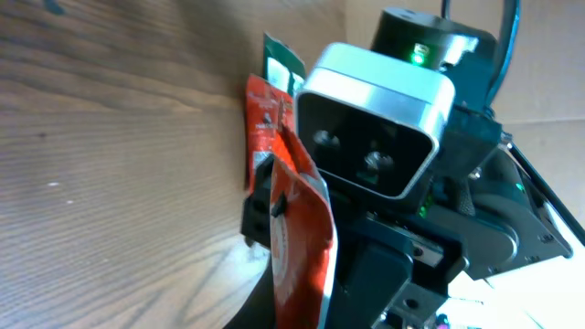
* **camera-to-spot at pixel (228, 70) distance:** 0.40 m.
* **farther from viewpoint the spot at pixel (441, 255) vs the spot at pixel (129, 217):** The spot at pixel (129, 217).
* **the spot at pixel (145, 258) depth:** 0.28 m.
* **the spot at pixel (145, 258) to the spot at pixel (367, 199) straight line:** 0.25 m.
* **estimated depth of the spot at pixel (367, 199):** 0.12 m.
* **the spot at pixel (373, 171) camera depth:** 0.10 m.
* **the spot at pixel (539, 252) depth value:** 0.17 m.
